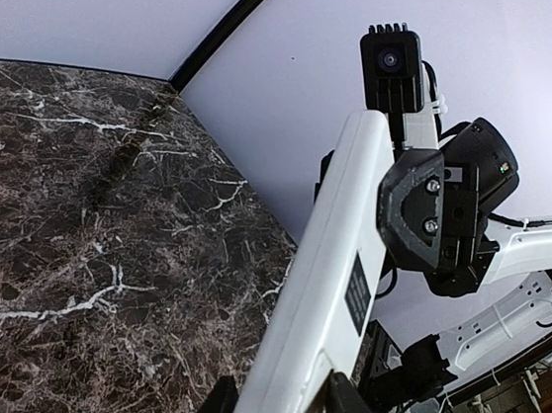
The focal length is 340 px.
| farthest of pixel 229,388 and pixel 107,155 | pixel 107,155 |
| pixel 94,208 camera distance | 13.7 inches |
| closer one (pixel 303,44, pixel 398,107) | pixel 398,107 |
| deeper object, pixel 116,229 vs pixel 403,311 | pixel 403,311 |
| pixel 398,107 / pixel 94,208 distance | 12.8 inches |
